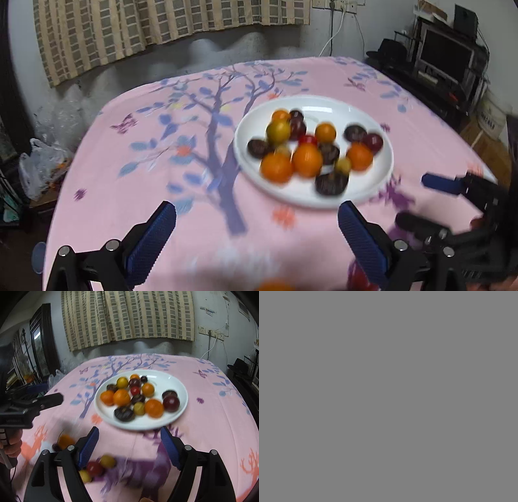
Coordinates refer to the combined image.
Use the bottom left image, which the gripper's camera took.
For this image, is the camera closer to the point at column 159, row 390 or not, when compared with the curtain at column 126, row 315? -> Yes
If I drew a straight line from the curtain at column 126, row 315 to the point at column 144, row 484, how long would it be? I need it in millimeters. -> Approx. 1024 millimeters
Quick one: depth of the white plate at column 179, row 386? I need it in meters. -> Approx. 0.264 meters
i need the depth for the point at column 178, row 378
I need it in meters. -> Approx. 0.341 meters
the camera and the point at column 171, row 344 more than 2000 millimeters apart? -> No
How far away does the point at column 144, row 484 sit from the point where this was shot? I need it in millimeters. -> Approx. 121 millimeters
